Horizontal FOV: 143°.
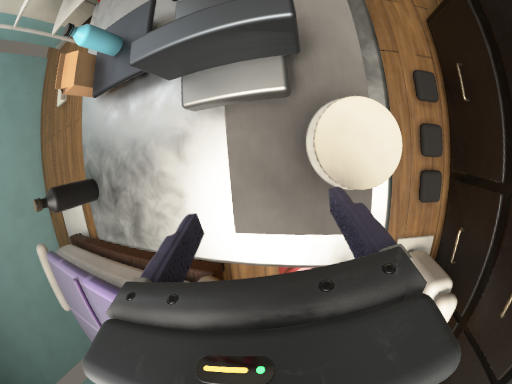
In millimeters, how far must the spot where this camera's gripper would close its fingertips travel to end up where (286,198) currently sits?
144

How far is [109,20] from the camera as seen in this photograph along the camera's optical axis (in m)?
0.314

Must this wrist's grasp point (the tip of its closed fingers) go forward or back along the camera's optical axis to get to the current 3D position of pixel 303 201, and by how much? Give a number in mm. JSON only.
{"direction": "forward", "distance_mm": 133}

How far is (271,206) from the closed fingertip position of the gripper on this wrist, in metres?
0.147

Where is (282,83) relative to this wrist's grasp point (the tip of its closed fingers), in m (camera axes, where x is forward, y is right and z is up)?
(0.079, 0.028, 0.152)

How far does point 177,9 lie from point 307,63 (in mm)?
203

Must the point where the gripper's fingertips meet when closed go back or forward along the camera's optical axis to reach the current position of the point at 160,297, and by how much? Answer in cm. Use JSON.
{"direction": "back", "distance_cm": 9.1}

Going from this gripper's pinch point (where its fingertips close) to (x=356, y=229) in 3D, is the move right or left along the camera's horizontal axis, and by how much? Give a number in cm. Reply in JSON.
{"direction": "right", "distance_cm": 4.5}

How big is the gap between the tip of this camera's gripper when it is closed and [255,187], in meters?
0.148

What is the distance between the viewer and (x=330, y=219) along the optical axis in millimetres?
280

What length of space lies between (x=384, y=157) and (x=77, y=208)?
2536 mm

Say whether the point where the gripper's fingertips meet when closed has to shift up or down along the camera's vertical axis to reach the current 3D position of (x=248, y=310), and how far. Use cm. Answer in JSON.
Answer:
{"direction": "down", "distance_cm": 1.8}

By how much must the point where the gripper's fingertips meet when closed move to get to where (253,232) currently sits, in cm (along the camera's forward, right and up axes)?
(16.2, -0.9, -4.7)

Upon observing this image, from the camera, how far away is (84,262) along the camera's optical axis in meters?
1.175

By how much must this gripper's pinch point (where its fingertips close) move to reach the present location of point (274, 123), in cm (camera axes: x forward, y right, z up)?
(12.1, 2.0, 11.1)

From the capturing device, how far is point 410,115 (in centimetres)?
81.5

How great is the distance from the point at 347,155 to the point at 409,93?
3.620ft

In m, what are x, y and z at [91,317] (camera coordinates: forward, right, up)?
(1.077, -1.366, -1.042)

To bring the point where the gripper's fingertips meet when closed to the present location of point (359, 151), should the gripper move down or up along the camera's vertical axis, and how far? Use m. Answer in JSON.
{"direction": "up", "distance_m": 0.048}

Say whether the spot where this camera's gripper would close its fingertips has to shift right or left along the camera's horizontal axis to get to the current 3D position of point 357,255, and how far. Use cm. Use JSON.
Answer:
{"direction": "right", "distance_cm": 4.8}
